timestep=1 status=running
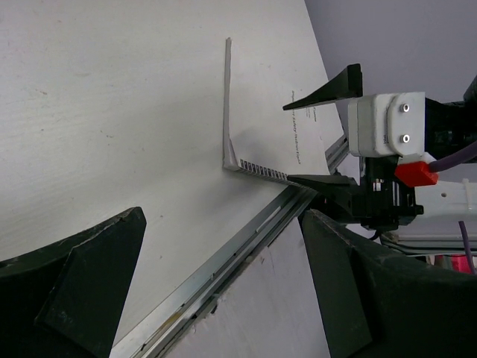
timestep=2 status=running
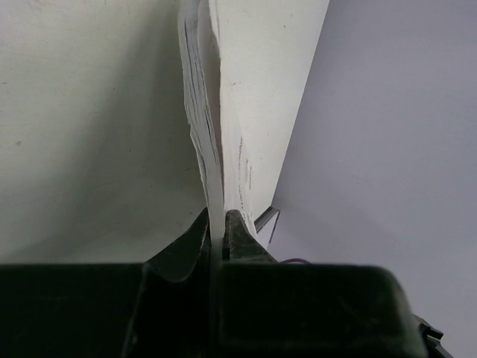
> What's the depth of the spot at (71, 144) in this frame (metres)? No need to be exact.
0.14 m.
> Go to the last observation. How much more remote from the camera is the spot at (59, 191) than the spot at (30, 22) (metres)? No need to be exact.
0.04 m.
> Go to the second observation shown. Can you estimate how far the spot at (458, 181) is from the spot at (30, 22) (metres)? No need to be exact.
0.64 m.
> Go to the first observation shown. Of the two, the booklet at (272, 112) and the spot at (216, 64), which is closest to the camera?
The spot at (216, 64).
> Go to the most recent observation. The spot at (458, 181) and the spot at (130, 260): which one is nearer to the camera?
The spot at (130, 260).
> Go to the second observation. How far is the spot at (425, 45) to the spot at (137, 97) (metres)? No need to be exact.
0.54 m.
